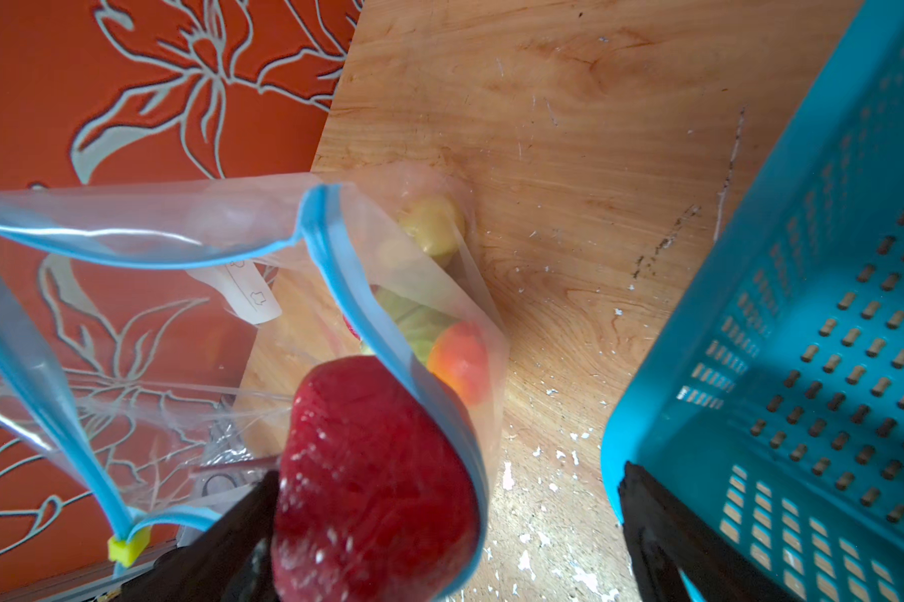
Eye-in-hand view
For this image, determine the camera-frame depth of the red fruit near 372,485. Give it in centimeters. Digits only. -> 7.0
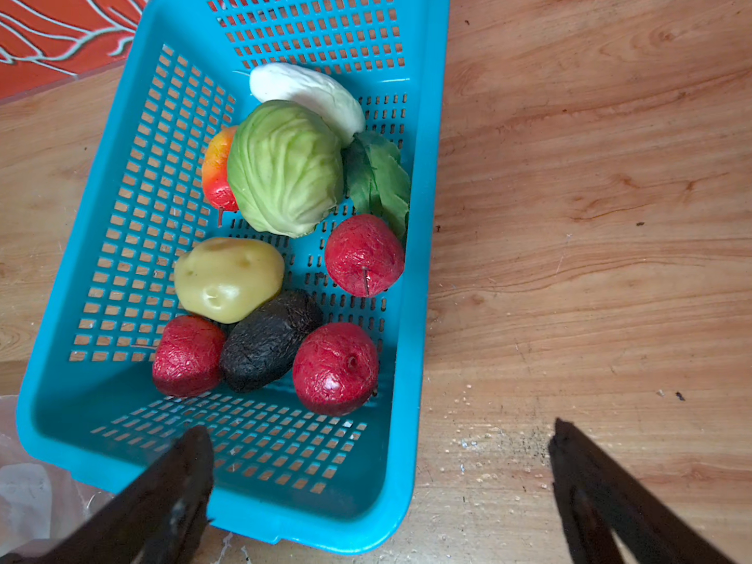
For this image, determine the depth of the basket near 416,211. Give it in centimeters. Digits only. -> 19.0
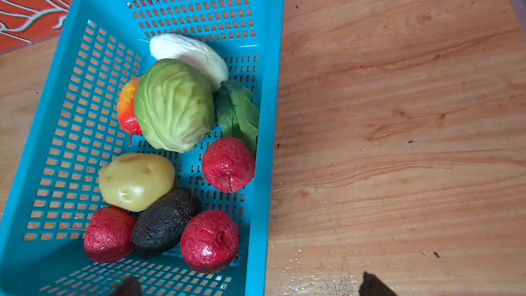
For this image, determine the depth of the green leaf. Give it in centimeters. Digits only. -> 27.1
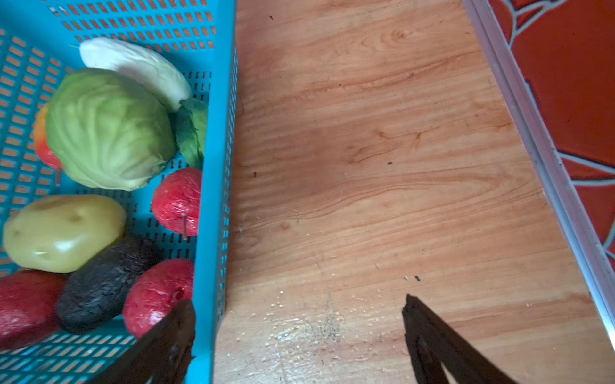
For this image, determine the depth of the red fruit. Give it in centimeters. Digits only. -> 16.4
